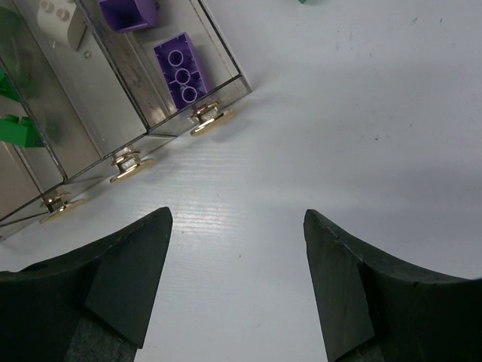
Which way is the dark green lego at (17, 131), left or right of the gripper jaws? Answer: Left
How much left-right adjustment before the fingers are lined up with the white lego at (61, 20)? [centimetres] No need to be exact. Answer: 16 centimetres left
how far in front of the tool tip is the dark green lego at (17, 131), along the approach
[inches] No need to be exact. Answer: 5 inches
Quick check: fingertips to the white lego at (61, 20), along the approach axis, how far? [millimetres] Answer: 189 millimetres
